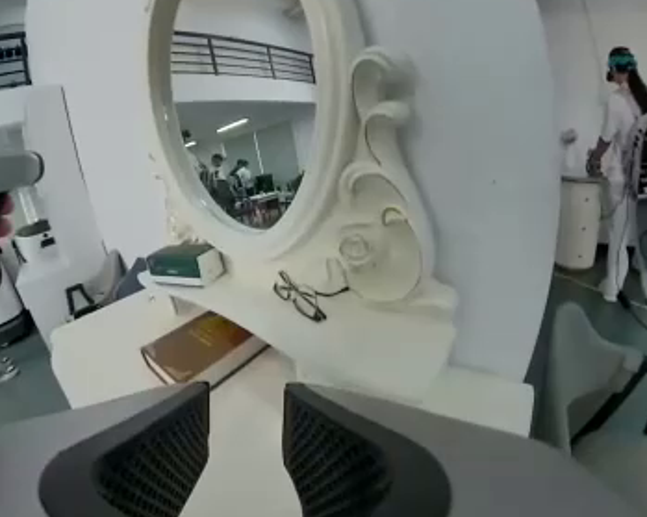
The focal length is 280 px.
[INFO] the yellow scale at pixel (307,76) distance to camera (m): Not in this picture
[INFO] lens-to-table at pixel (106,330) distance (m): 0.57
